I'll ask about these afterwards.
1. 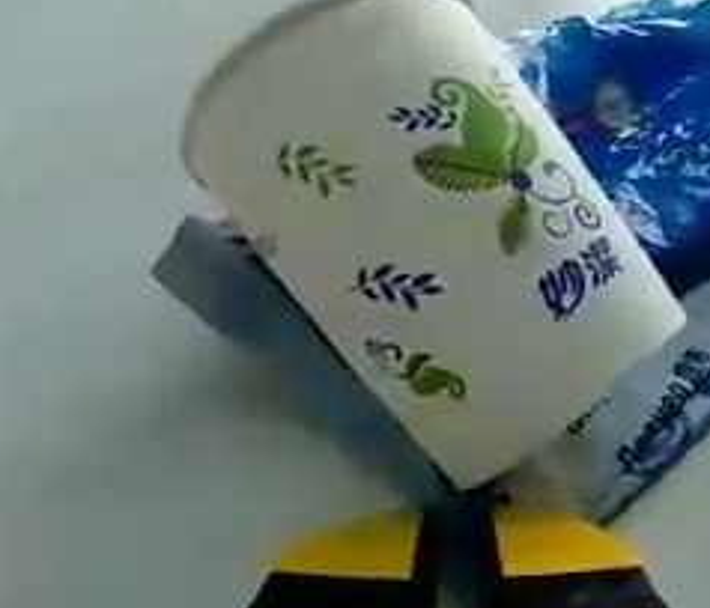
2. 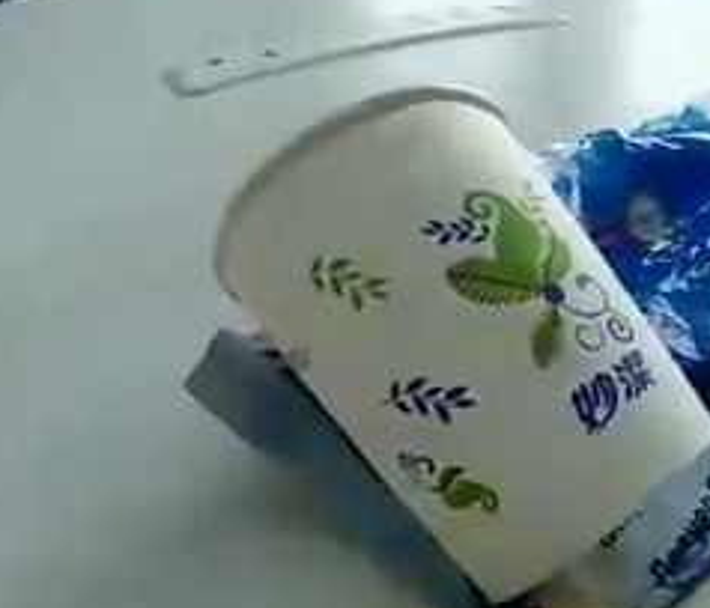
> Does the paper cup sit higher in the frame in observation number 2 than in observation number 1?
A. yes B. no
B
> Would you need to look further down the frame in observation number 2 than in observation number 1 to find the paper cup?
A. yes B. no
A
